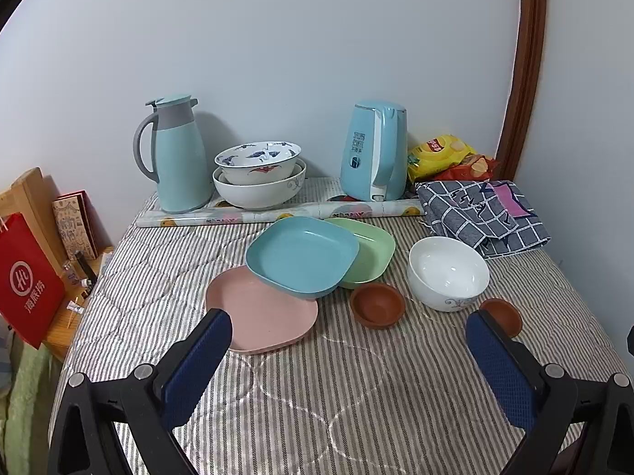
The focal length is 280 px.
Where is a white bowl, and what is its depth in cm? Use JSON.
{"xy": [446, 273], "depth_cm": 42.0}
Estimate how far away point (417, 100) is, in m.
0.639
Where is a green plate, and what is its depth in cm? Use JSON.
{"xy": [378, 244], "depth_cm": 48.0}
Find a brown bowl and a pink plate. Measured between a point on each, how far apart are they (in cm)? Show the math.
Brown bowl: pixel (378, 304), depth ≈ 38.1 cm
Pink plate: pixel (269, 318), depth ≈ 34.8 cm
Gap in the image plane ≈ 14.7 cm
Depth gap = 38.1 − 34.8 = 3.3 cm
Straight-line distance = √(gap in the image plane² + depth gap²) = √(14.7² + 3.3²) = 15.1 cm
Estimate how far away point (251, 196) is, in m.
0.488
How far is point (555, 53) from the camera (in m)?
0.472
